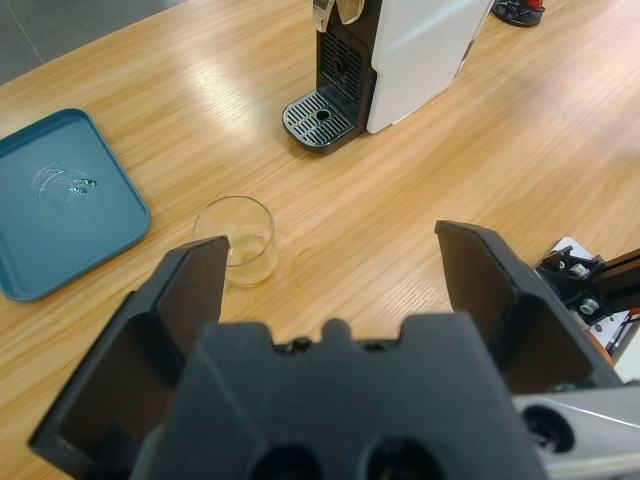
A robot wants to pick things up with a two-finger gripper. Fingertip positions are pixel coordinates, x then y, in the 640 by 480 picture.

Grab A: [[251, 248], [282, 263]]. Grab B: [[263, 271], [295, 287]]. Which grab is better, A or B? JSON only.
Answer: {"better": "A", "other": "finger_hits_object"}

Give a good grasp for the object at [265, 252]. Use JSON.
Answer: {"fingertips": [[254, 251], [274, 267]]}

